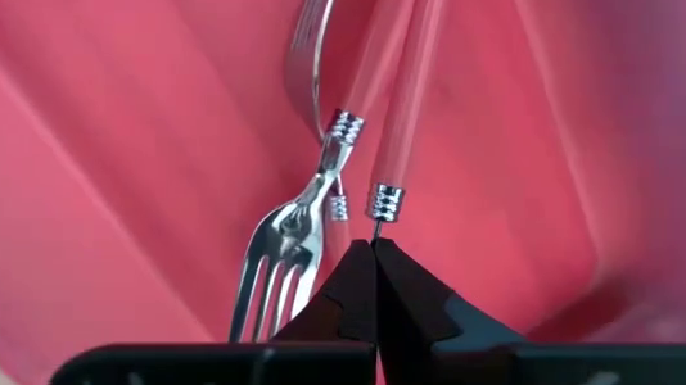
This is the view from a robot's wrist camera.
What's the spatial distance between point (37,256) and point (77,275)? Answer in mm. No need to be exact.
Point (77,275) lies at a distance from point (37,256) of about 14 mm.
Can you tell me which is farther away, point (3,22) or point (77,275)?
Of point (3,22) and point (77,275), the more remote from the camera is point (77,275).
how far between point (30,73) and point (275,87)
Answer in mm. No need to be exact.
Taking depth into account, point (30,73) and point (275,87) are 78 mm apart.
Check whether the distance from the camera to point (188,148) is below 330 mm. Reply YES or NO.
YES
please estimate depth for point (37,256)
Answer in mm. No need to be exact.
The z-distance from the camera to point (37,256) is 145 mm.
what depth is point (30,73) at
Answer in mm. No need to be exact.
Point (30,73) appears at a camera distance of 129 mm.
